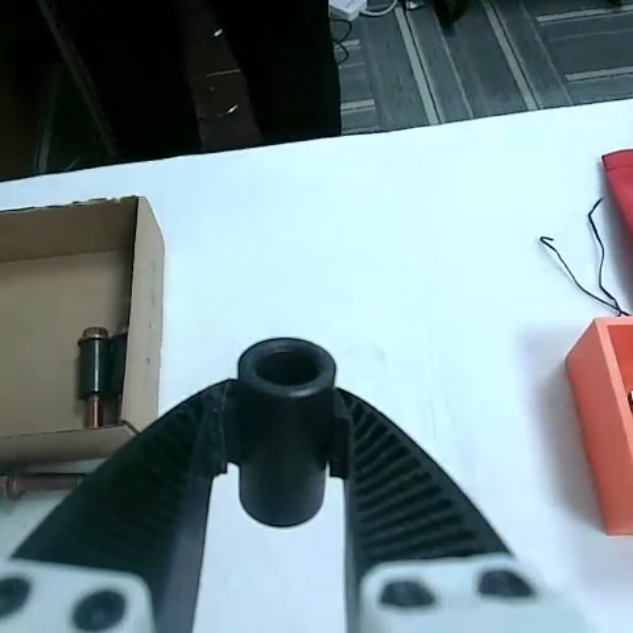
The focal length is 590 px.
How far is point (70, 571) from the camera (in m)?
0.080
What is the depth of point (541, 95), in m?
1.323
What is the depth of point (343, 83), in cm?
140.8
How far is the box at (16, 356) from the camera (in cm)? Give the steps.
Real size ≈ 16.2 cm
Edge pixels: (1, 211), (27, 463)
Apparent size = √((27 − 1)² + (463 − 211)²) = 253 px
Depth = focal length × real size ÷ apparent size = 590 × 16.2 ÷ 253 = 37.8 cm
